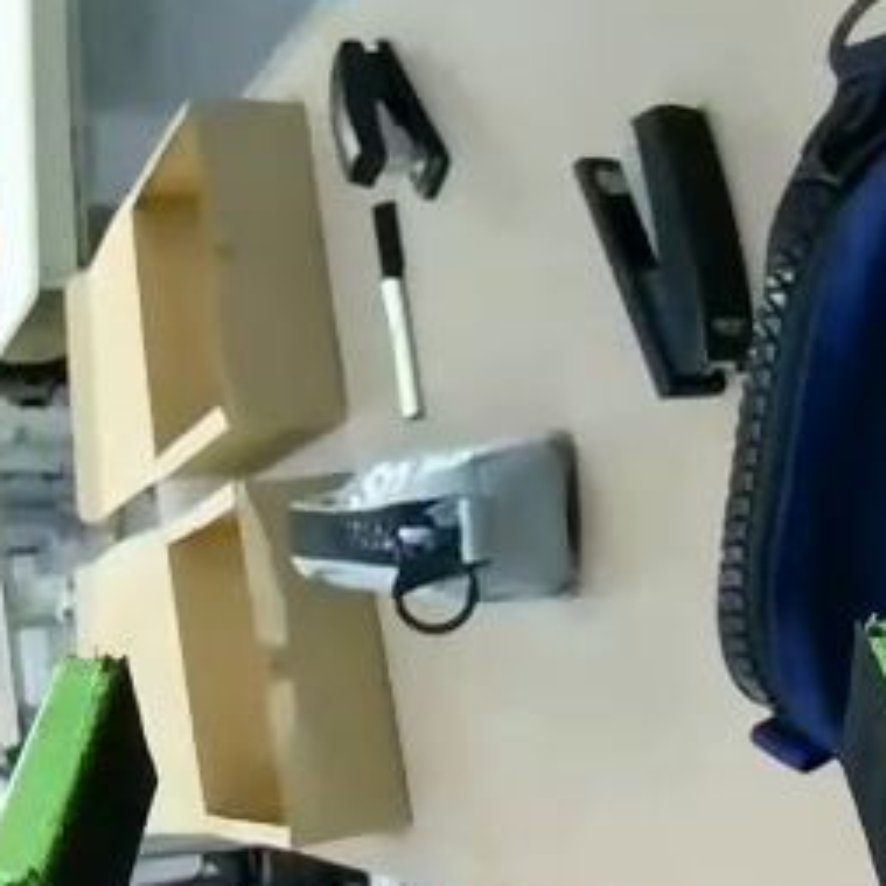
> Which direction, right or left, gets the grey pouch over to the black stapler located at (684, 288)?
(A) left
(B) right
(B)
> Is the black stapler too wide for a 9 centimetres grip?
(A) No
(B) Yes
(A)
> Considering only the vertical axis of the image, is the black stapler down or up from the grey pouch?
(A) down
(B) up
(B)
